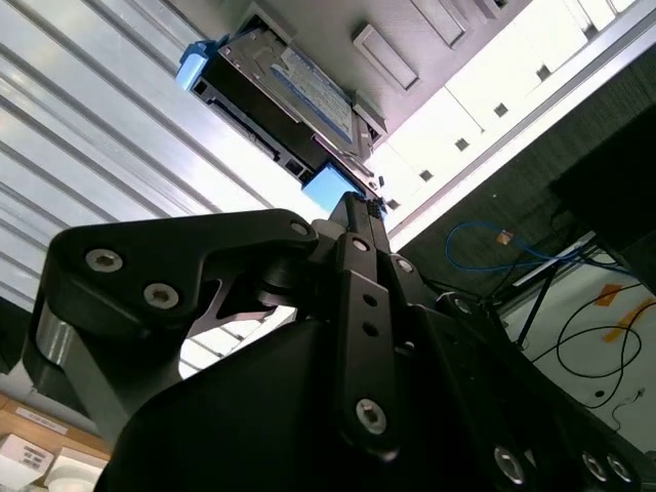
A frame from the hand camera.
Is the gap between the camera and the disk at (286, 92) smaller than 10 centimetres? No
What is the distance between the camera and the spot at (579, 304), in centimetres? 131.8 centimetres
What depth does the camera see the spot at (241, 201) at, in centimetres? 38.2 centimetres
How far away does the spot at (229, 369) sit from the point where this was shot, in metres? 0.070 metres
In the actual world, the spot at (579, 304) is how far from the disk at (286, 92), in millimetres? 1431 millimetres
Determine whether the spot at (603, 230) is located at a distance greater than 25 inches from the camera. Yes
